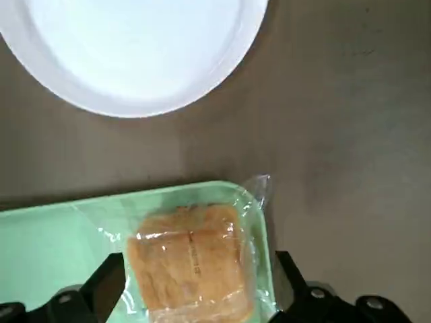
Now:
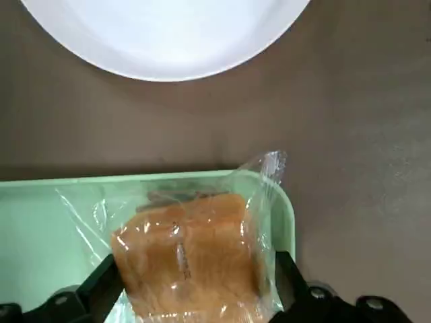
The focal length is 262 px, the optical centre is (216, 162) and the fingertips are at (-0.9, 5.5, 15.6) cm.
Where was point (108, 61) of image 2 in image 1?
[103, 106]
